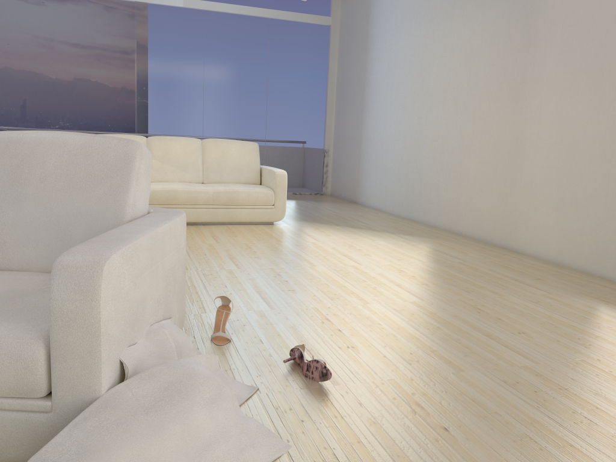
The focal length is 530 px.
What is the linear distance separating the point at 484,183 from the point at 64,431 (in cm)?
460

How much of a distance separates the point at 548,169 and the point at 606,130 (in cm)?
60

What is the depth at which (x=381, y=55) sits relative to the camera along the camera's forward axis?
7179mm

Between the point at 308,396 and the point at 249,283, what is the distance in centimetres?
149

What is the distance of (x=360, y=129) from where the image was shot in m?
7.83

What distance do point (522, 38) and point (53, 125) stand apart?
11.1 metres

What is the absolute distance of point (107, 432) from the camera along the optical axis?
1.20 m

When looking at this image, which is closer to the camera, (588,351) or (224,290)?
(588,351)

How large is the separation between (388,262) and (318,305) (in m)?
1.29

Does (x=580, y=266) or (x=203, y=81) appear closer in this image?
(x=580, y=266)

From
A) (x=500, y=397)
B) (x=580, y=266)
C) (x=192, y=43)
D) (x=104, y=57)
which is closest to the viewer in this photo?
(x=500, y=397)

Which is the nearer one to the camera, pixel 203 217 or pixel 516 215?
pixel 516 215

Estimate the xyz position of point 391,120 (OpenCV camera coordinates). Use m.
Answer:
(1.08, -1.43, 6.92)

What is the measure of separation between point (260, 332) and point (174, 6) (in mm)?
6782

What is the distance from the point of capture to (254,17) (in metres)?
8.20

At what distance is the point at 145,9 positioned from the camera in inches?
303

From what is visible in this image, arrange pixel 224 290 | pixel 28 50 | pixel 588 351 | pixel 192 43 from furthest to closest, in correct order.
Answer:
pixel 28 50 → pixel 192 43 → pixel 224 290 → pixel 588 351

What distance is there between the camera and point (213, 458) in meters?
1.30

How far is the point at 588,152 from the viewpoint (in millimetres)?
3953

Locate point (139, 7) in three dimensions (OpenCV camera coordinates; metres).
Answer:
(-2.42, -3.21, 7.67)

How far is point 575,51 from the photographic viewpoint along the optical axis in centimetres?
406

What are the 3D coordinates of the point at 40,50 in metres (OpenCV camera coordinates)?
(-6.03, -4.06, 12.01)

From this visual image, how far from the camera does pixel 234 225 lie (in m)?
5.39
